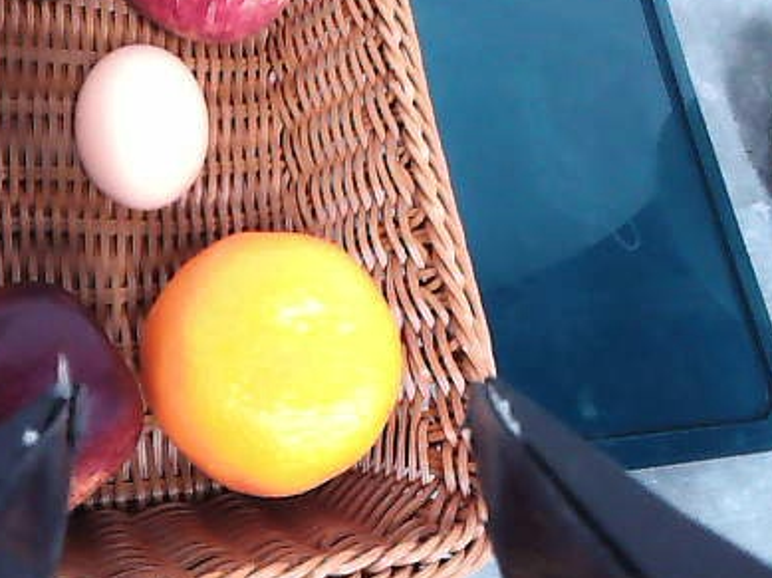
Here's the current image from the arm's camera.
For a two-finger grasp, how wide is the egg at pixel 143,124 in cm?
4.2 cm
